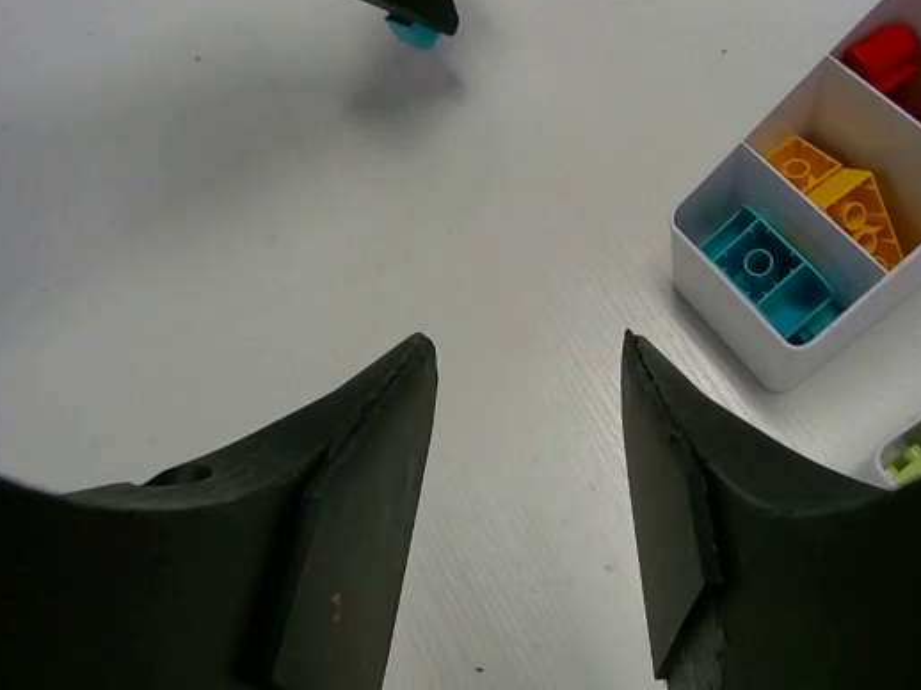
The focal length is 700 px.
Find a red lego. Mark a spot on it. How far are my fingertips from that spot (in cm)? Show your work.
Where the fingertips would meet: at (527, 351), depth: about 14.9 cm
Red lego: at (886, 59), depth: about 32.4 cm
Ahead = object depth - fingertip depth = 32.4 - 14.9 = 17.5 cm
Right of the fingertips: about 16.1 cm
Down from the fingertips: about -11.7 cm
Distance = sqrt(ahead^2 + right^2 + down^2) = sqrt(17.5^2 + 16.1^2 + (-11.7)^2) = 26.5 cm
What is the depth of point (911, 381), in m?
0.362
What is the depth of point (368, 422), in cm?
9.7
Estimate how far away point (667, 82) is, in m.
0.474
